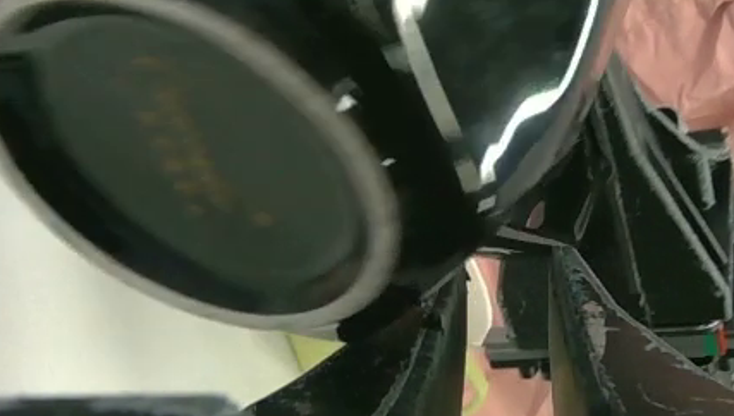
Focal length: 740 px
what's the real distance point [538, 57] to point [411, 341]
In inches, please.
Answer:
Around 1.7 inches.
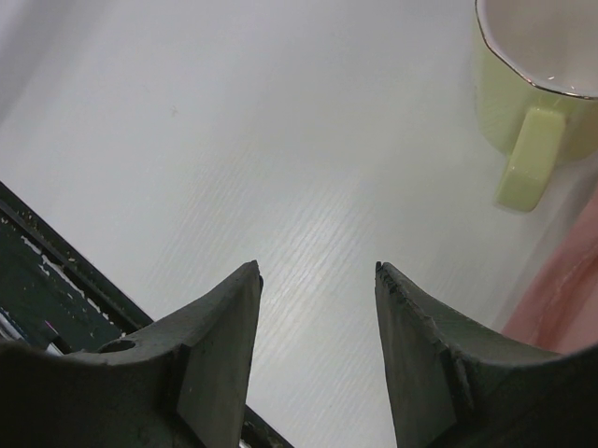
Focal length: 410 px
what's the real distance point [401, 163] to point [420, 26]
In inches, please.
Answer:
Around 4.0 inches.
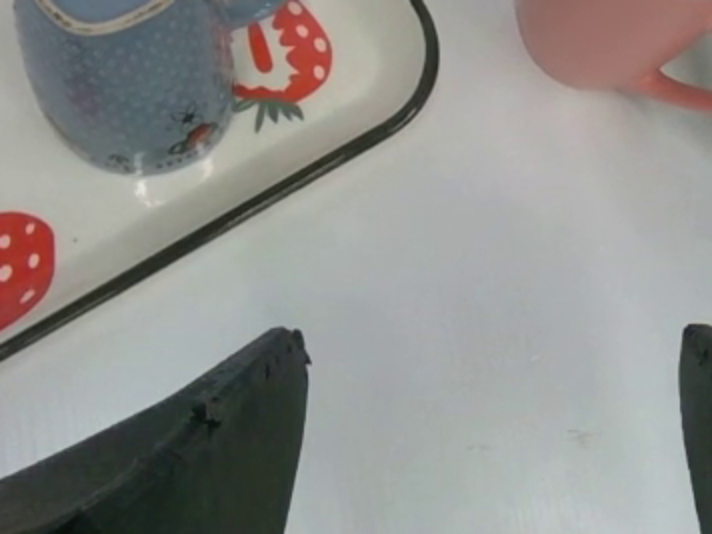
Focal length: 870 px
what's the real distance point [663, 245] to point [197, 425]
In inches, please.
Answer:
Around 11.4 inches.
